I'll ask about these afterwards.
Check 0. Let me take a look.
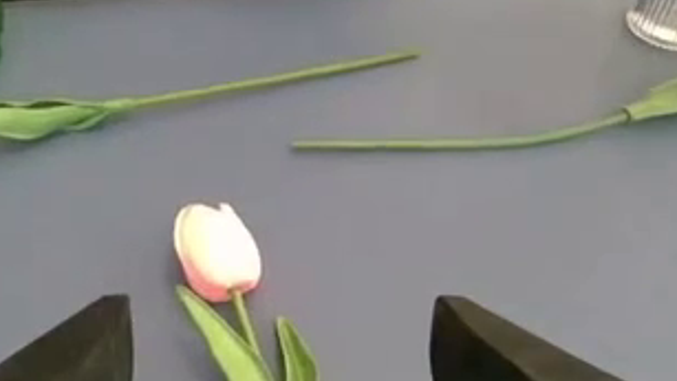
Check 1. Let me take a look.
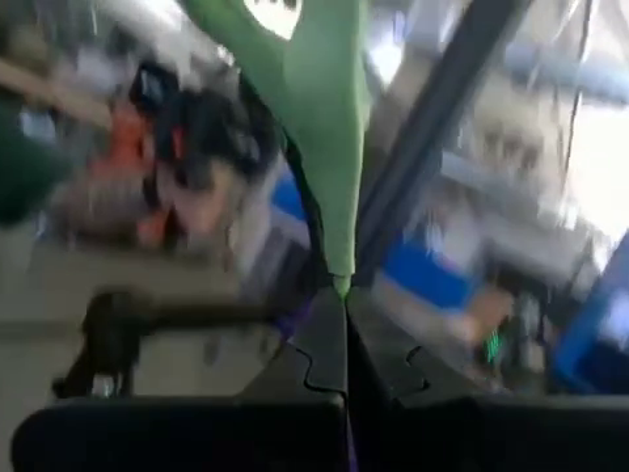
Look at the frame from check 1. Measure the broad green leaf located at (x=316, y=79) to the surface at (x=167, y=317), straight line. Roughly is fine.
~48 centimetres

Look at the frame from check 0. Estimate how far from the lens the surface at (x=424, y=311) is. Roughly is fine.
~33 centimetres

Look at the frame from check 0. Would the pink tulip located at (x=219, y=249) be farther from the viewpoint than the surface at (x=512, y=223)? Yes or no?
No

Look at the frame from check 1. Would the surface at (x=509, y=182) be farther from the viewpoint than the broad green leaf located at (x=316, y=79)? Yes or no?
Yes

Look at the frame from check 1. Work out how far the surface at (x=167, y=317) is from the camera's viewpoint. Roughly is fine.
~52 centimetres

